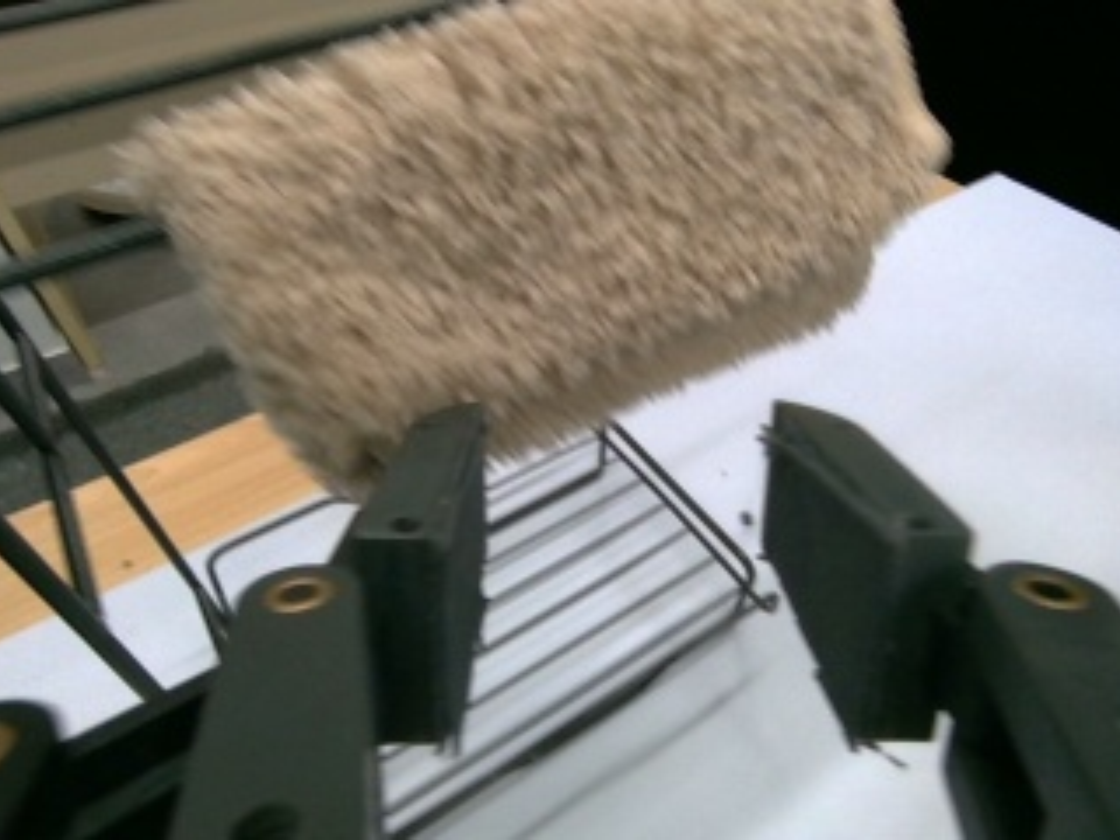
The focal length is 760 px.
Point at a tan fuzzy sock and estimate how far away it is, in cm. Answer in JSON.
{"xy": [561, 197], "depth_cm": 12.2}
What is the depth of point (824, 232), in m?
0.14
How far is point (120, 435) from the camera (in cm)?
126.4
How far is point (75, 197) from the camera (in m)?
1.62
